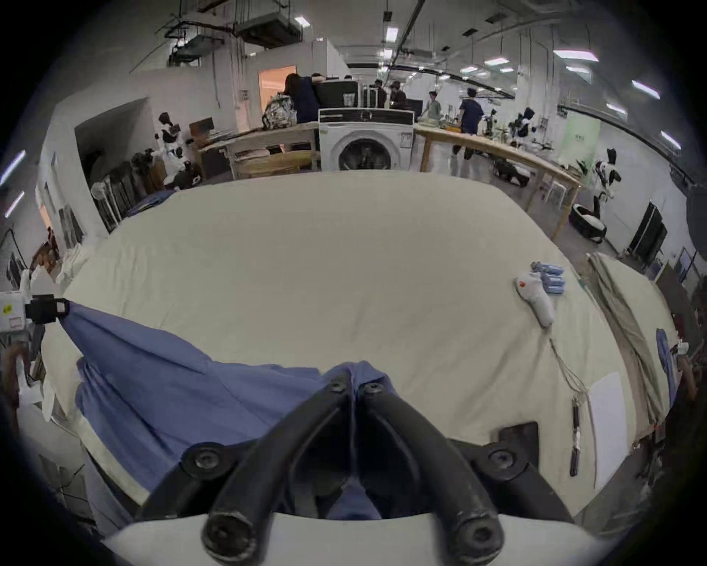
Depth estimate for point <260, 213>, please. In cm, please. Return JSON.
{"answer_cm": 57.0}
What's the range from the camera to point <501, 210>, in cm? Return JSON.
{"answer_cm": 61.5}
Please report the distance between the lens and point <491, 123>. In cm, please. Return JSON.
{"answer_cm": 386.7}
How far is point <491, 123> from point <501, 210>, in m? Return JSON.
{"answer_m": 6.262}
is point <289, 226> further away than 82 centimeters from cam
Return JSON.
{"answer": false}
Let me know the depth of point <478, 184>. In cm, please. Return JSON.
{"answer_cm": 80.2}
